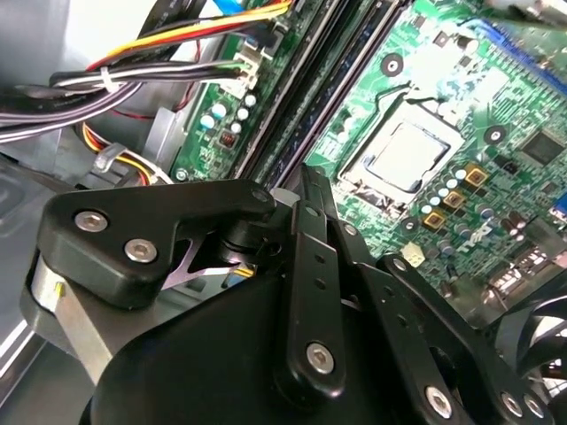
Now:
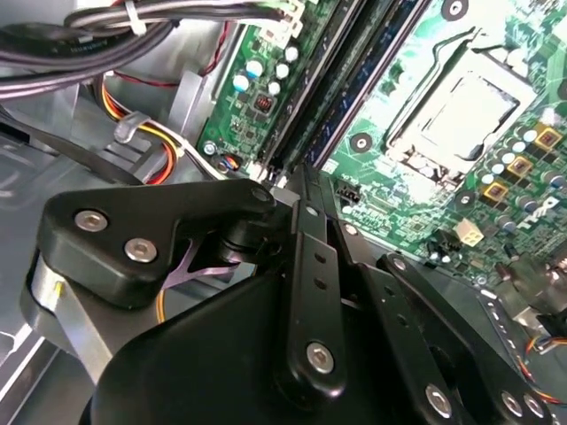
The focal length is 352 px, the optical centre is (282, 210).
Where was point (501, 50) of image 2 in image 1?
[433, 102]
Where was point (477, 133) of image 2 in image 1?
[416, 170]
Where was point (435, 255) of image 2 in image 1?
hidden
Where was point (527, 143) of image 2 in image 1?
[459, 180]
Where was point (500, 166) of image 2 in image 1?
[437, 199]
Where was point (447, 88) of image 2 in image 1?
[388, 131]
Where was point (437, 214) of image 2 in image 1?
[385, 237]
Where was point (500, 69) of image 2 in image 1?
[432, 118]
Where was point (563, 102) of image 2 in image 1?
[489, 146]
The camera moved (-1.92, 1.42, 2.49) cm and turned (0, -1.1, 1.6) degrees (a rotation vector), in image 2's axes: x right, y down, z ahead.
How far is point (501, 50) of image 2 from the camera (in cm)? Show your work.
In image 1: (433, 102)
Lens distortion: small
With the camera's turn undone = (433, 102) rotated by (0, 1.1, -1.6) degrees = (438, 97)
Parallax in x = 438 − 501 = -63 px
Pixels from centre = 438 − 282 = 156 px
Depth = (focal length × move right − pixels from centre × move ahead) / parallax = (352 × (-1.92) − 156 × 2.49) / (-63) = (-675.84 − 388.44) / (-63) = -1064.28 / (-63) = 16.9 cm
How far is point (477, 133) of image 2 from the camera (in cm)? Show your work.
In image 1: (416, 170)
Lens distortion: small
With the camera's turn undone = (416, 170) rotated by (0, 1.1, -1.6) degrees = (423, 166)
Parallax in x = 423 − 477 = -54 px
Pixels from centre = 423 − 282 = 141 px
Depth = (focal length × move right − pixels from centre × move ahead) / parallax = (352 × (-1.92) − 141 × 2.49) / (-54) = (-675.84 − 351.09) / (-54) = -1026.93 / (-54) = 19.0 cm
